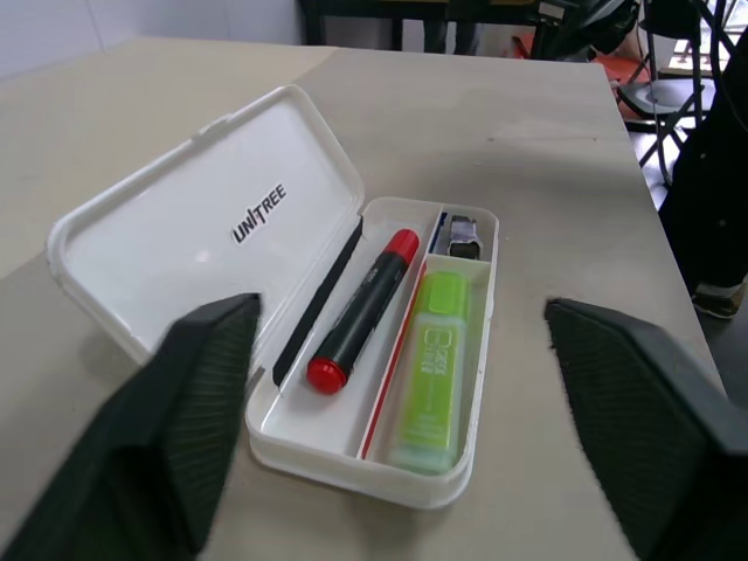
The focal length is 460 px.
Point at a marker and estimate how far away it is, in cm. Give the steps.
Position in the image: (364, 309)
Endpoints: (348, 302), (380, 319)
Size in pixels = √((380 − 348)² + (319 − 302)²) = 36 px
Physical size ≈ 1.8 cm
Depth = focal length × physical size / size in pixels = 460 × 1.8 / 36 = 23.0 cm
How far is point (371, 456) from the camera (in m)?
0.177
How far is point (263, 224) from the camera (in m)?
0.219
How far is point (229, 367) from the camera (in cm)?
8.2
